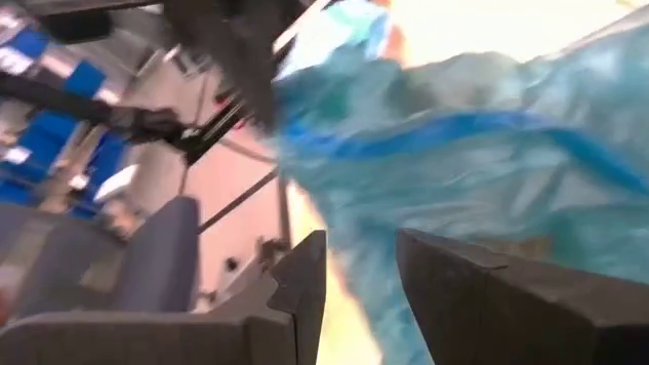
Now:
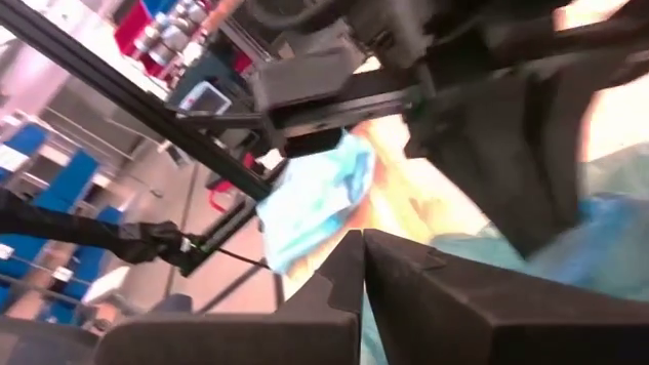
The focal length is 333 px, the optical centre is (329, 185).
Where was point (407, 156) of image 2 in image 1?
out of view
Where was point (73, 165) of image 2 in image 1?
[77, 75]
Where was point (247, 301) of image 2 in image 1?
[254, 215]
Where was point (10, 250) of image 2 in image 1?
[29, 153]
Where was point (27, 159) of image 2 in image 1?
[31, 65]
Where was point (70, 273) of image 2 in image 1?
[85, 182]
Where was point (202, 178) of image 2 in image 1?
[211, 94]
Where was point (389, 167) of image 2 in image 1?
[407, 33]
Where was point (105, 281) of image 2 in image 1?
[115, 179]
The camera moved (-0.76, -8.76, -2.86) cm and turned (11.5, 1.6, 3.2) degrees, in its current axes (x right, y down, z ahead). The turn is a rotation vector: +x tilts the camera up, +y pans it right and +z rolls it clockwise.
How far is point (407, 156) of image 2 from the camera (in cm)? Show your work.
Match in image 1: out of view, so can't triangulate
Estimated depth ≈ 15.3 cm
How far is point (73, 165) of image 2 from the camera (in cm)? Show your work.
Match in image 1: (77, 75)
Lens distortion: small
Without the rotation = (77, 75) rotated by (-11.5, -1.6, -3.2) degrees = (69, 158)
Shift in y = 158 - 165 = -7 px, too small to triangulate
Estimated depth ≈ 362.5 cm
